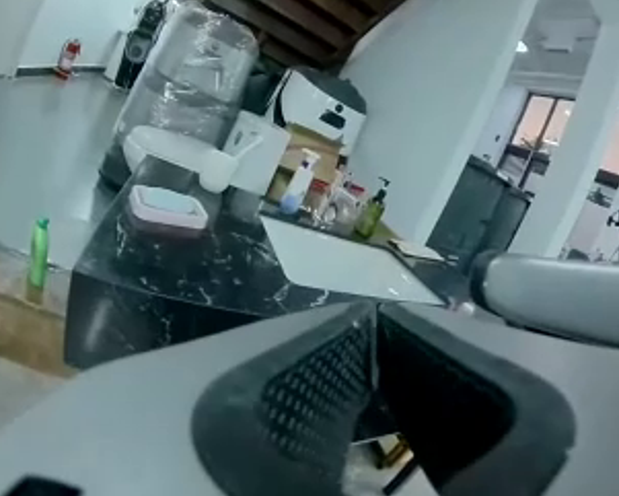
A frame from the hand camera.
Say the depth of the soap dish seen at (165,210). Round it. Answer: 49 centimeters
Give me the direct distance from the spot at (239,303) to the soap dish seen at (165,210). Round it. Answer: 20 centimeters
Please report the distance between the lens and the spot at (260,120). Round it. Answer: 142 centimeters
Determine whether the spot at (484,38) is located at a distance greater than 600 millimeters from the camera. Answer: yes
